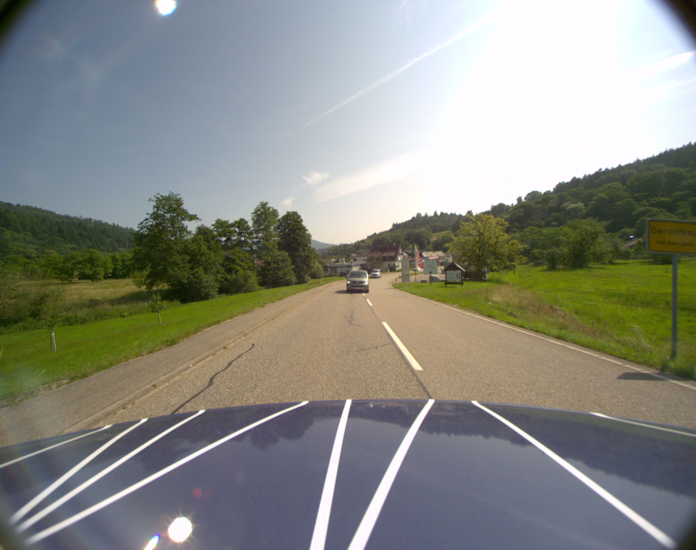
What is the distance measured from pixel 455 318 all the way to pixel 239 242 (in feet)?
177

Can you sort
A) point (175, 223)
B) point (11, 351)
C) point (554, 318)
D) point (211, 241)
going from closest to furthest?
point (554, 318)
point (11, 351)
point (175, 223)
point (211, 241)

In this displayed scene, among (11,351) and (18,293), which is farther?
(18,293)

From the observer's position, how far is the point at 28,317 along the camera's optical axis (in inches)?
971

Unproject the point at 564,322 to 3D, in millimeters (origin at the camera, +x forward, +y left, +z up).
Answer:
(9553, -8391, -1743)

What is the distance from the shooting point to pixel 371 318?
9.26 metres

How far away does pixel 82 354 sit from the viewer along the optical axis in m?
12.8

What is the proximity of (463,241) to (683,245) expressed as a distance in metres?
34.0

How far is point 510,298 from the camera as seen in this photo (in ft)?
43.0

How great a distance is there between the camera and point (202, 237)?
4291 centimetres

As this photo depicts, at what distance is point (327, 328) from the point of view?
7800 millimetres

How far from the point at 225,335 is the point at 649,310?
87.7ft

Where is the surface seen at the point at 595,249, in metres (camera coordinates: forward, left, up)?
(52.72, -53.18, 5.97)

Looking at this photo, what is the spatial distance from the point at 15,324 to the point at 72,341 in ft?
41.6

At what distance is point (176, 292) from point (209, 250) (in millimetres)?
8636

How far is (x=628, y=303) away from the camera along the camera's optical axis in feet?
64.7

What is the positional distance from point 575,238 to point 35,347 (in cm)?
8130

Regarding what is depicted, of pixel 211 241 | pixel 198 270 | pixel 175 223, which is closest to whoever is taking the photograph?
pixel 175 223

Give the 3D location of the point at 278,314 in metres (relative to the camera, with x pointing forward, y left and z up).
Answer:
(10.26, 2.96, -1.52)

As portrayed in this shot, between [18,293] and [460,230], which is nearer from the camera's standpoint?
[18,293]

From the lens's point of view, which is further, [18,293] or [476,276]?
[476,276]

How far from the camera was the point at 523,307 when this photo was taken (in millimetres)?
10906

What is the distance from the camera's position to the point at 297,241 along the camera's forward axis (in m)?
68.0
